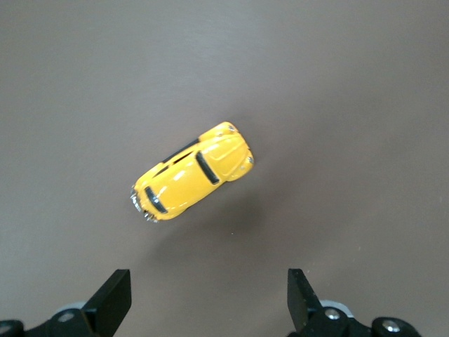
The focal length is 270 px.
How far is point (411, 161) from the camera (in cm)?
25.0
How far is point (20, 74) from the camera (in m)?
0.221
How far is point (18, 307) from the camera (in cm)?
26.3
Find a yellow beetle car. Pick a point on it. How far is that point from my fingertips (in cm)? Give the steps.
Where the fingertips would meet: pixel (209, 274), depth: about 16.4 cm
Yellow beetle car: pixel (217, 158), depth: about 21.6 cm
Forward = object depth - fingertip depth = 21.6 - 16.4 = 5.2 cm
Right of the fingertips: about 0.3 cm
Down from the fingertips: about -7.3 cm
Straight-line distance = sqrt(forward^2 + right^2 + down^2) = sqrt(5.2^2 + 0.3^2 + (-7.3)^2) = 9.0 cm
